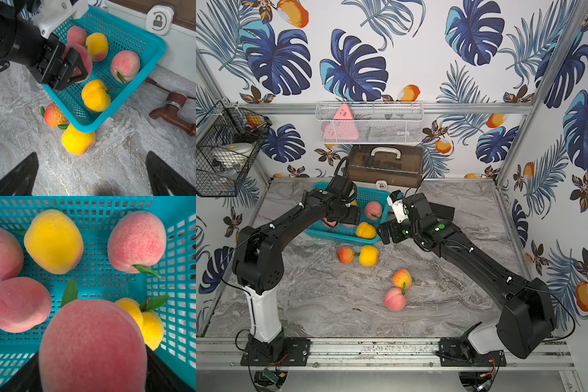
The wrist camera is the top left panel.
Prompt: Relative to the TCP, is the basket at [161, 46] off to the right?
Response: Yes

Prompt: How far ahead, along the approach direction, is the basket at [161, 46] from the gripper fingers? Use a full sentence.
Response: Along the tool axis, the basket at [161, 46] sits beyond the tool tip by 19.6 cm.

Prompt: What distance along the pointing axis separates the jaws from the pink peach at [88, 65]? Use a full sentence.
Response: In the pointing direction, the distance still to close between the jaws and the pink peach at [88, 65] is 17.9 cm.

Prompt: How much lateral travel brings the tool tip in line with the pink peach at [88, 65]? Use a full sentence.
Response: The TCP must translate sideways to align with the pink peach at [88, 65], by 1.2 cm to the left.

